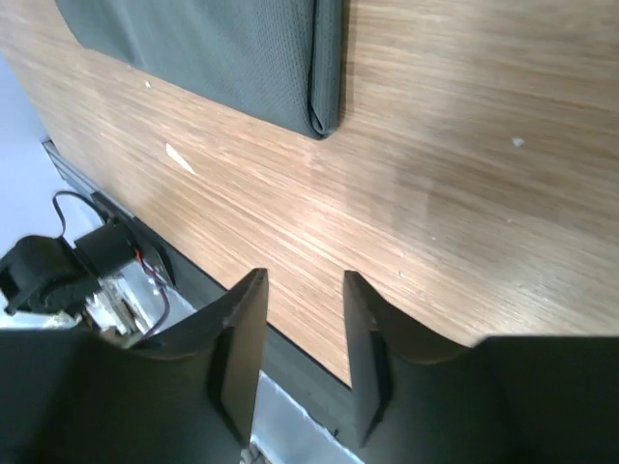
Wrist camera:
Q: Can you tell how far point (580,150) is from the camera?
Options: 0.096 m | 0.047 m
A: 0.096 m
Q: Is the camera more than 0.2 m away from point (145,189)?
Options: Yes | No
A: Yes
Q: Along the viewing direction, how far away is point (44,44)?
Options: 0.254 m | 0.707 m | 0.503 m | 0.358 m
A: 0.358 m
